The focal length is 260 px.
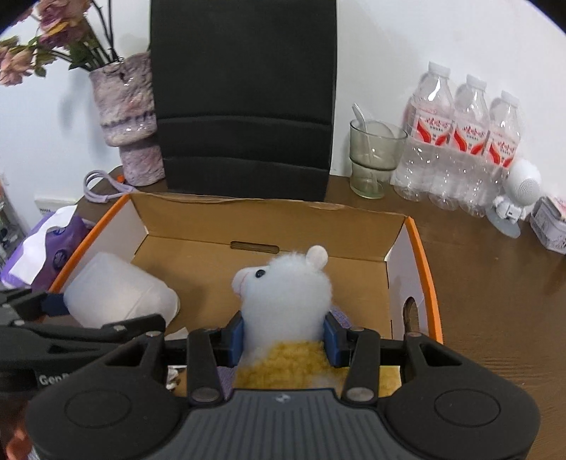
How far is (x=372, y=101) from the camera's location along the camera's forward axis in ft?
1.130

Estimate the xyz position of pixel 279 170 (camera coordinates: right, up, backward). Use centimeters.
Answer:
(-0.6, 11.5, -34.2)

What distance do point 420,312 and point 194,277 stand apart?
0.760 feet

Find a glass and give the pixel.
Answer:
(373, 159)

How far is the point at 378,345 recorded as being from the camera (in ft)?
0.272

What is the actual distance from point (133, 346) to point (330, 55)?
29.9cm

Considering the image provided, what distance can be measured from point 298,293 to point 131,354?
0.284ft

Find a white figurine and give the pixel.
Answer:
(513, 202)

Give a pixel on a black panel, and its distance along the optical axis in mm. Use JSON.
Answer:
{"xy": [243, 99], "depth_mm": 285}

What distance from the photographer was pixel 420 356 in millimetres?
71

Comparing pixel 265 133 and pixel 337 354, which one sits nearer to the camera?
pixel 337 354

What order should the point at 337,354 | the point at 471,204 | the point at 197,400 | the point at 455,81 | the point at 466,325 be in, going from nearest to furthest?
the point at 197,400, the point at 337,354, the point at 466,325, the point at 455,81, the point at 471,204

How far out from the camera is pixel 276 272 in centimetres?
14.5

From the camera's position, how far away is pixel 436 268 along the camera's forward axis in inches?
11.53

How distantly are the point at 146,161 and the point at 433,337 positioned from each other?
48.1 cm

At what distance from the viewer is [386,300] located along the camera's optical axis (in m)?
0.259

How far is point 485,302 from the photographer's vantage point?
0.253m

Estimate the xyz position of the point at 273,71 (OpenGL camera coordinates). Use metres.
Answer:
(-0.012, 0.213, -0.251)

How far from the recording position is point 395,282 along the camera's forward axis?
253mm

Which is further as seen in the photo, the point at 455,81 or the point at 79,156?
the point at 79,156
